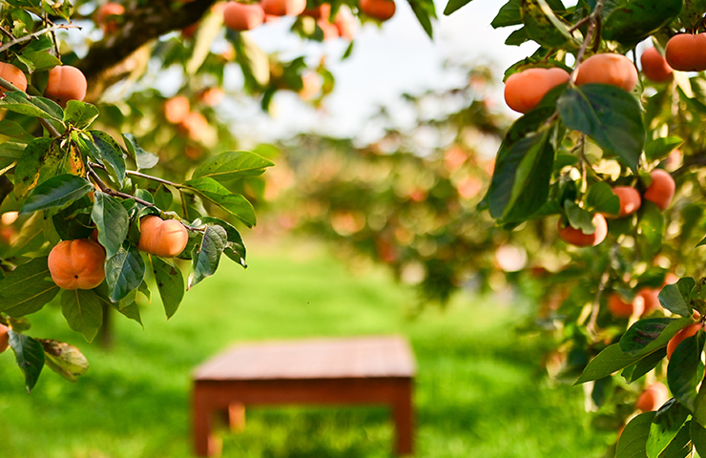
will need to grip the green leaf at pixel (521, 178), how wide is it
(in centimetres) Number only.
6.2
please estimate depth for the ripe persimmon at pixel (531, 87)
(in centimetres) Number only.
100.7
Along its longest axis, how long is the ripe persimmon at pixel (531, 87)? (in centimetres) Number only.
7.6
